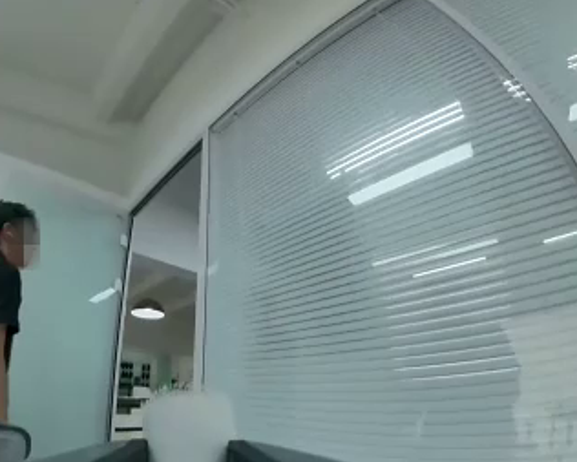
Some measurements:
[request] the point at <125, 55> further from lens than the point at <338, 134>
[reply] Yes.
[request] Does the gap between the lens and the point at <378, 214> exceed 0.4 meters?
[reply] Yes.
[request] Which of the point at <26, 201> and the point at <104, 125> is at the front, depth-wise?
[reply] The point at <26, 201>.
